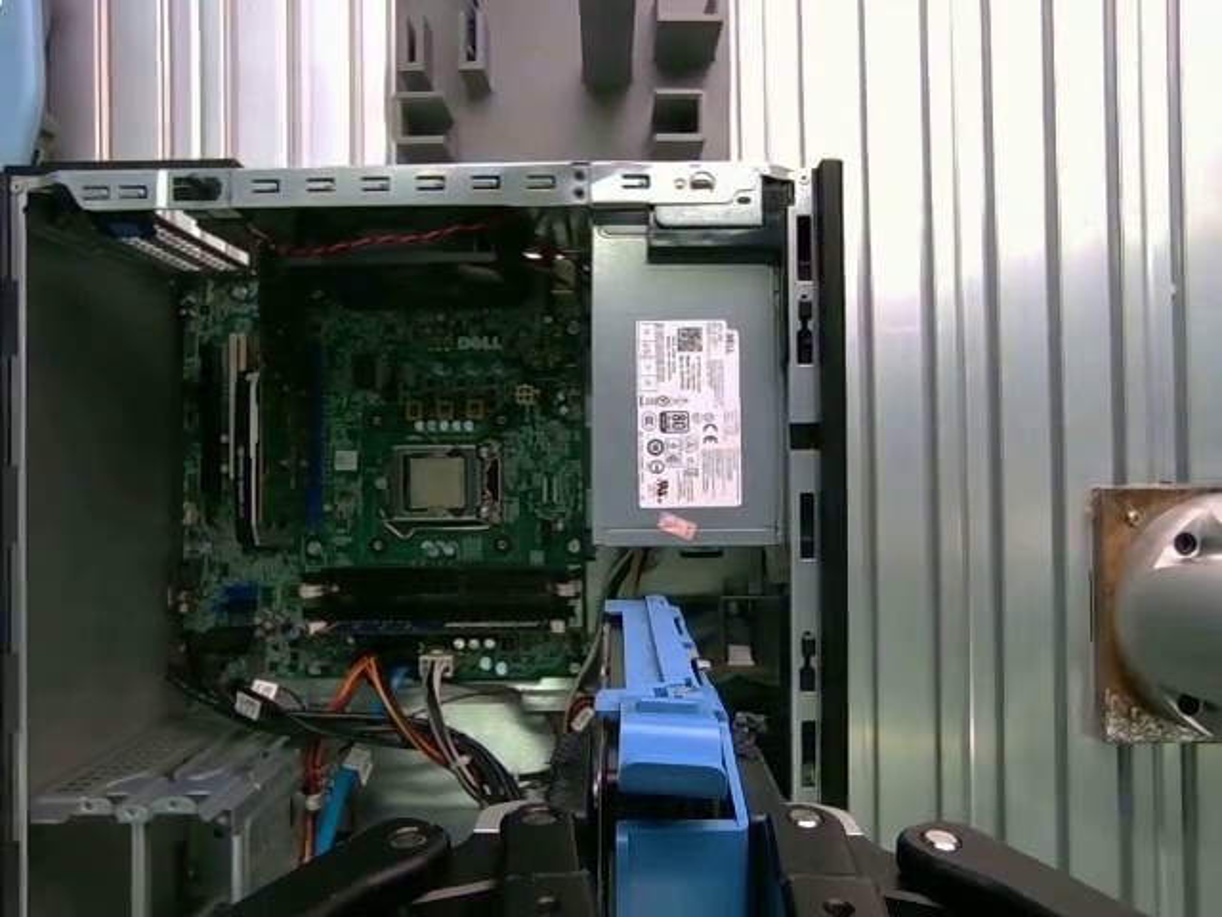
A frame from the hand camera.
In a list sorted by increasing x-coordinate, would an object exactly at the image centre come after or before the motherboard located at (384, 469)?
after
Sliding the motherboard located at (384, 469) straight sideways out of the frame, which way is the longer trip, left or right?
right
